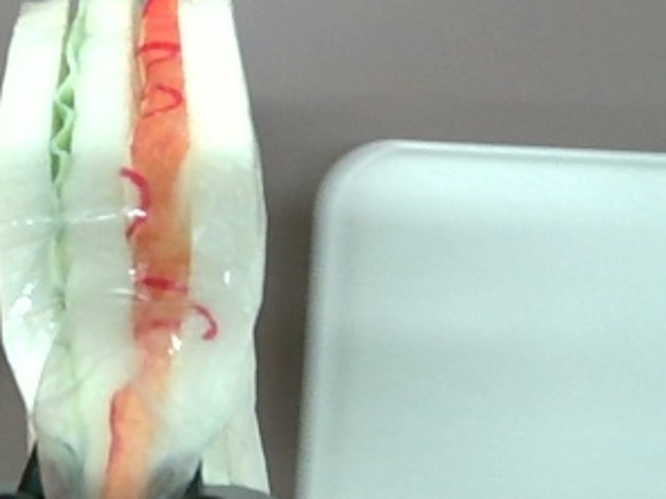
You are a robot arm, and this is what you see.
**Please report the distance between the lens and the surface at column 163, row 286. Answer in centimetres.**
13.6 cm

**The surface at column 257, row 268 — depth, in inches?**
5.6 in

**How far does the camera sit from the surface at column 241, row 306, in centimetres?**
13.8 cm

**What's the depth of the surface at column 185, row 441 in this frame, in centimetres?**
13.2 cm

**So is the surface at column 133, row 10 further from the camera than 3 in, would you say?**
yes

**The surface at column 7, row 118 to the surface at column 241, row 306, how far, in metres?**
0.052 m

